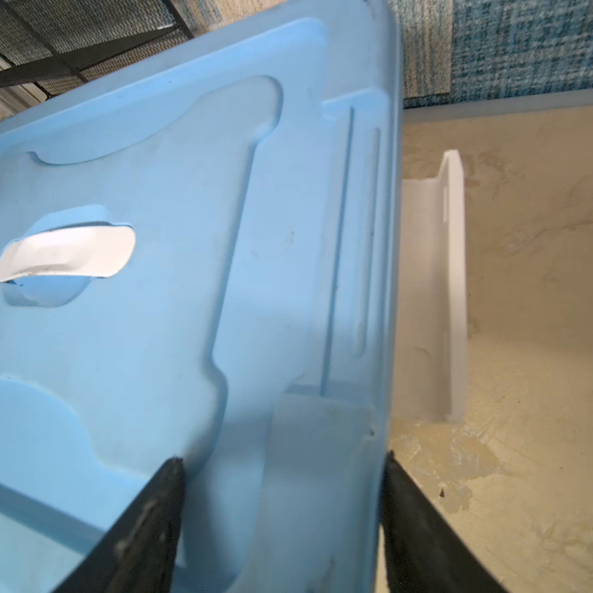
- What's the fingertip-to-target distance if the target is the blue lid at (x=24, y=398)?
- From the fingertips, the distance to the blue lid at (x=24, y=398) comes to 122 millimetres.
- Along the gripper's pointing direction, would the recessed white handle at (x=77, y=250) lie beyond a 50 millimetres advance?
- Yes
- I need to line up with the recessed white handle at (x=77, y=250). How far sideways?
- The lateral offset of the recessed white handle at (x=77, y=250) from the gripper fingertips is 99 millimetres to the left.
